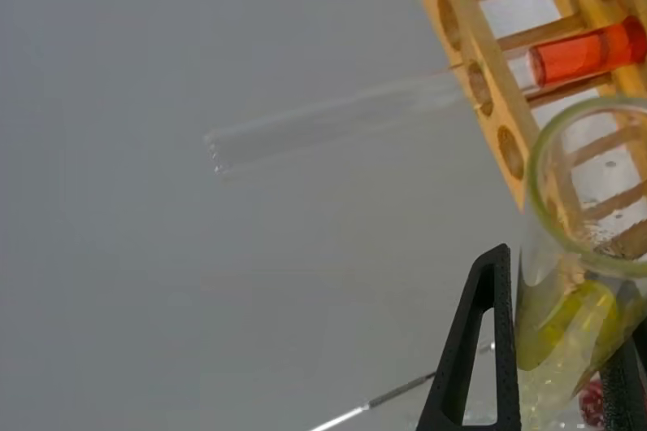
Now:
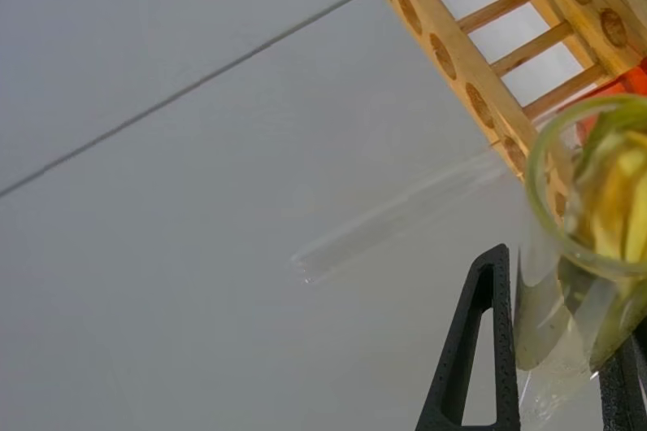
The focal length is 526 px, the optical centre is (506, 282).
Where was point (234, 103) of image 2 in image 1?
out of view
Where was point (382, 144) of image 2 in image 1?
[327, 55]
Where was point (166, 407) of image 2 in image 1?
[19, 297]
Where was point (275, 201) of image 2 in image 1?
[193, 90]
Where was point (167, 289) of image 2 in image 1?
[41, 162]
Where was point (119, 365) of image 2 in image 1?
out of view
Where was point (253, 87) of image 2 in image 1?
out of view
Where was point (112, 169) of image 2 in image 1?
out of view
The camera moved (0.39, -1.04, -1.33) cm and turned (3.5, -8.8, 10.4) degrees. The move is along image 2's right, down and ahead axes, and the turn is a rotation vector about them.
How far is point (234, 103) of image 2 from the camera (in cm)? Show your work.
In image 1: out of view, so can't triangulate
Depth: about 45.4 cm
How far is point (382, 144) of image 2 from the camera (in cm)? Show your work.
In image 1: (327, 55)
Lens distortion: small
With the camera's turn undone = (327, 55) rotated by (-3.5, 8.8, -10.4) degrees = (384, 127)
Parallax in y = 127 - 144 = -17 px
Pixels from centre = 127 - 282 = -155 px
Depth = (focal length * move down - pixels from centre * move ahead) / parallax = (526 * (-1.04) - (-155) * (-1.33)) / (-17) = (-547.04 - 206.15) / (-17) = -753.19 / (-17) = 44.3 cm
